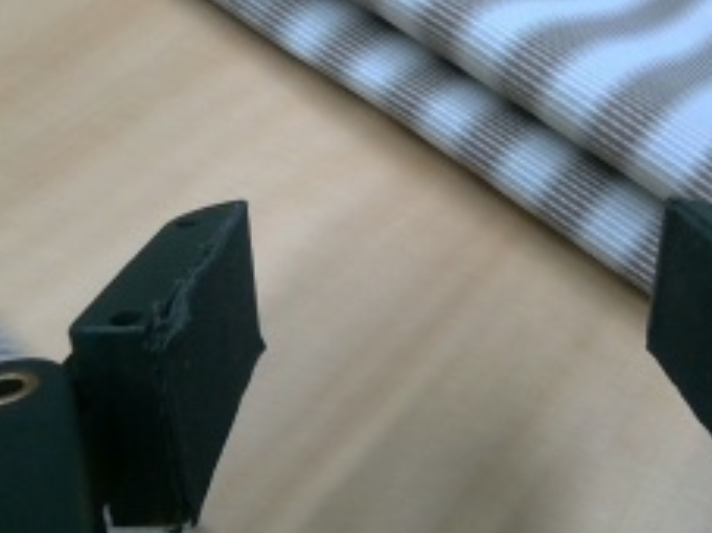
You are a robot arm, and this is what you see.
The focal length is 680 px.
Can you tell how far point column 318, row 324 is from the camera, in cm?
14.5 centimeters
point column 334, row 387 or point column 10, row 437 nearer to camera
point column 10, row 437
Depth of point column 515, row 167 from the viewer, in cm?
15.1 centimeters
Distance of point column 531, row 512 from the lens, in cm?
12.3 centimeters
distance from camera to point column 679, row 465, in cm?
12.7 centimeters
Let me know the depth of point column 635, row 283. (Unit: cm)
14.2 centimeters
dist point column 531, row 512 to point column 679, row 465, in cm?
3.1 centimeters
